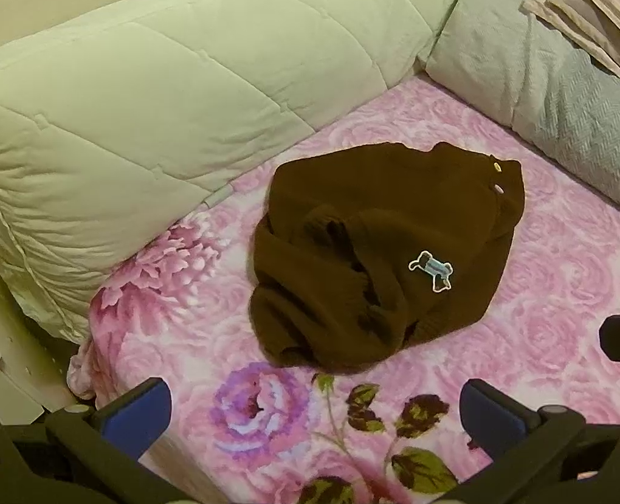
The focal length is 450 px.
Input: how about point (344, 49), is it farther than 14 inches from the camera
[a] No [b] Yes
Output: b
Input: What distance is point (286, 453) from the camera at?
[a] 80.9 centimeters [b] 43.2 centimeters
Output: b
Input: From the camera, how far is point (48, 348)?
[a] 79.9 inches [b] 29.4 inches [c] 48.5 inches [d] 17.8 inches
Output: b
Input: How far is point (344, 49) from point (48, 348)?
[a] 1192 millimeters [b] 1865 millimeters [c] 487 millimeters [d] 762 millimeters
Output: d
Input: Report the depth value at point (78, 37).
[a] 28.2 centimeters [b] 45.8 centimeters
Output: b
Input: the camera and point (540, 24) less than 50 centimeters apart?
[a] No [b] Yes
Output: a
